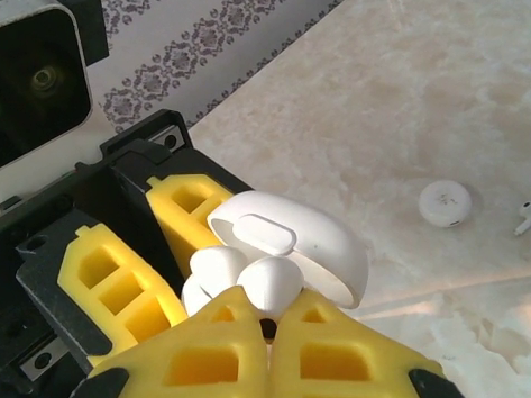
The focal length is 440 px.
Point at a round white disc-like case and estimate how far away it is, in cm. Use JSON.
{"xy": [446, 205], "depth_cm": 42.7}
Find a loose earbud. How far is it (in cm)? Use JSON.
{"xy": [524, 214], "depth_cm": 40.4}
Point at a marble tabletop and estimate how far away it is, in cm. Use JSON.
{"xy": [493, 81], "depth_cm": 52.0}
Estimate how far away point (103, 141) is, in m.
0.168
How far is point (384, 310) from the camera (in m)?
0.409
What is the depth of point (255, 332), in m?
0.074
